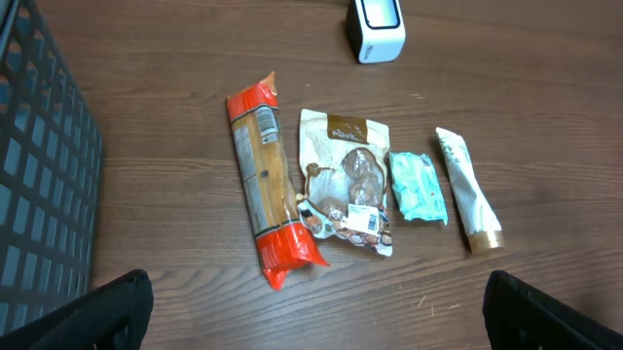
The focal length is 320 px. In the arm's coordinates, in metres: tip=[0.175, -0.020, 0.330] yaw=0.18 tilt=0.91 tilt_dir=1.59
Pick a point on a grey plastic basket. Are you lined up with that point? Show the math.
Grey plastic basket: at (51, 136)
Going straight down, the gripper lands at: (257, 315)
Gap right in the image ~ -0.195 m
Gap up in the image ~ 0.135 m
Image right, in the arm's axes = (cos(yaw), sin(yaw)) = (cos(0.18), sin(0.18)) = (0.984, 0.179)
Image up, in the arm's axes = (-sin(yaw), cos(yaw)) = (-0.179, 0.984)
Move = gap right * image right + gap up * image up = -0.195 * (0.984, 0.179) + 0.135 * (-0.179, 0.984) = (-0.216, 0.098) m
Target = tip + move = (0.175, -0.020) + (-0.216, 0.098) = (-0.041, 0.078) m
Length of the move = sqrt((-0.216)**2 + 0.098**2) = 0.237 m
Lined up (within 0.02 m)? 0.237 >= 0.02, so no
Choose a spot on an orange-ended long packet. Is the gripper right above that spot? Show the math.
Orange-ended long packet: at (284, 239)
Going straight down, the gripper lands at: (257, 315)
Gap right in the image ~ 0.025 m
Gap up in the image ~ 0.085 m
Image right, in the arm's axes = (cos(yaw), sin(yaw)) = (cos(0.18), sin(0.18)) = (0.984, 0.179)
Image up, in the arm's axes = (-sin(yaw), cos(yaw)) = (-0.179, 0.984)
Move = gap right * image right + gap up * image up = 0.025 * (0.984, 0.179) + 0.085 * (-0.179, 0.984) = (0.009, 0.088) m
Target = tip + move = (0.175, -0.020) + (0.009, 0.088) = (0.184, 0.068) m
Length of the move = sqrt(0.009**2 + 0.088**2) = 0.088 m
Lined up (within 0.02 m)? 0.088 >= 0.02, so no
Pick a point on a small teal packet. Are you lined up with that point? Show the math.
Small teal packet: at (416, 188)
Going straight down, the gripper lands at: (257, 315)
Gap right in the image ~ 0.226 m
Gap up in the image ~ 0.181 m
Image right, in the arm's axes = (cos(yaw), sin(yaw)) = (cos(0.18), sin(0.18)) = (0.984, 0.179)
Image up, in the arm's axes = (-sin(yaw), cos(yaw)) = (-0.179, 0.984)
Move = gap right * image right + gap up * image up = 0.226 * (0.984, 0.179) + 0.181 * (-0.179, 0.984) = (0.190, 0.219) m
Target = tip + move = (0.175, -0.020) + (0.190, 0.219) = (0.365, 0.199) m
Length of the move = sqrt(0.190**2 + 0.219**2) = 0.290 m
Lined up (within 0.02 m)? 0.290 >= 0.02, so no
